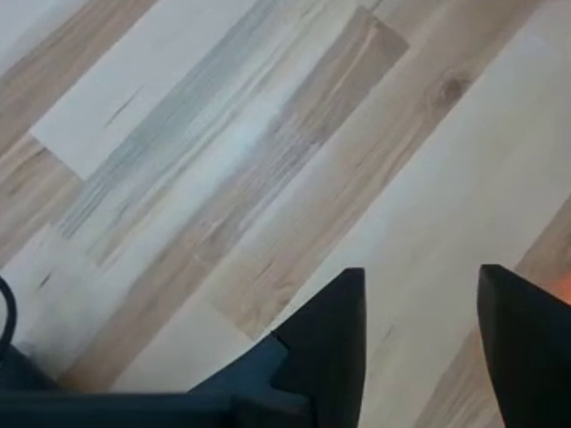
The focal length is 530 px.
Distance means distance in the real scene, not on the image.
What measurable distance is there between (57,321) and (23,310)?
1.9 cm

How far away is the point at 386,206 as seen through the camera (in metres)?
0.296

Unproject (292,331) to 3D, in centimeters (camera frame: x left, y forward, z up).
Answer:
(-0.1, 7.7, -1.7)

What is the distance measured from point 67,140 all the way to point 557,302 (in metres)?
0.294

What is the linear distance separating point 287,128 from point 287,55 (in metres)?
0.045

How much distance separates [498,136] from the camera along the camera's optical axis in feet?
0.969

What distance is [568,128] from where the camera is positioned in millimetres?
292

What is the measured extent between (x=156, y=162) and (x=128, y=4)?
98mm

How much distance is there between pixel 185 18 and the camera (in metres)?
0.320

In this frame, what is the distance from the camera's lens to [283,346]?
0.072 meters

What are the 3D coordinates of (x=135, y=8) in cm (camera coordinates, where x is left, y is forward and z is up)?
(8.7, 32.3, 12.1)

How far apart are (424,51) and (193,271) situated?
18.5 centimetres

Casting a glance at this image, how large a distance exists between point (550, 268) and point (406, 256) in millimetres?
85

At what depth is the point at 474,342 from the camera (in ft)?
0.929

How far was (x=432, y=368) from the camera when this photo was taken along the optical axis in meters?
0.284

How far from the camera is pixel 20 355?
28.3cm

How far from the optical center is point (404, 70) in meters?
0.305

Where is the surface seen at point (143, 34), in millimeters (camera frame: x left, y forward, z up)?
(81, 321, 105)
